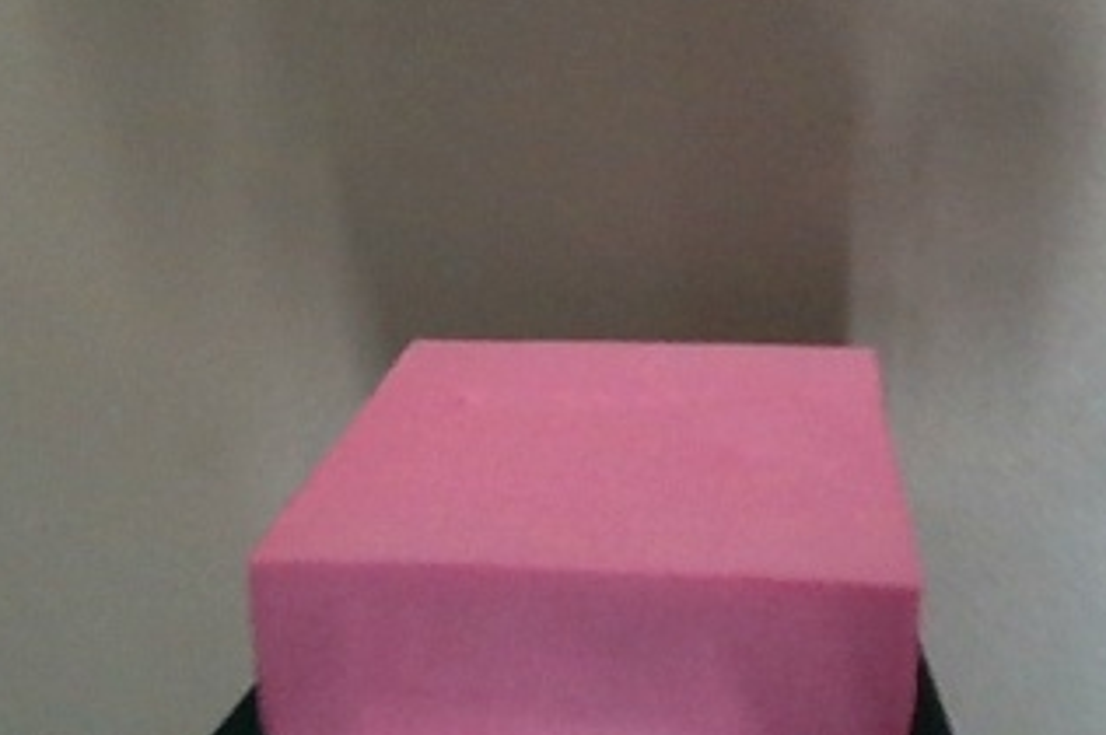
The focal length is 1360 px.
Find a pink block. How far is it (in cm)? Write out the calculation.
Pixel: (586, 600)
Opposite edges: (260, 691), (911, 691)
Size in the image = 911 - 260 = 651 px
Actual size ~ 5.8 cm
Depth = focal length * actual size / size in the image = 1360 * 5.8 / 651 = 12.1 cm
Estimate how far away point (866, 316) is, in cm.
18.4
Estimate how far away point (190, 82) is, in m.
0.198
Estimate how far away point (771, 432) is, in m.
0.147
